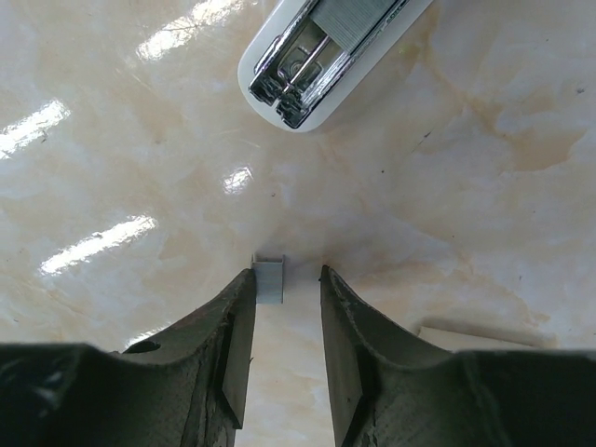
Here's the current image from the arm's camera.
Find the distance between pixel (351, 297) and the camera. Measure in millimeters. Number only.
110

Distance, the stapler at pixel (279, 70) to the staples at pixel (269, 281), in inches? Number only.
3.5

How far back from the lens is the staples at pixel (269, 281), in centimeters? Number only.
15.3

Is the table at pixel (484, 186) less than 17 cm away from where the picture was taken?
yes

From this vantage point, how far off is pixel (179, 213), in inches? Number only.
5.6

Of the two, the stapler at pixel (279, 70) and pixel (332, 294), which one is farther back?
pixel (332, 294)

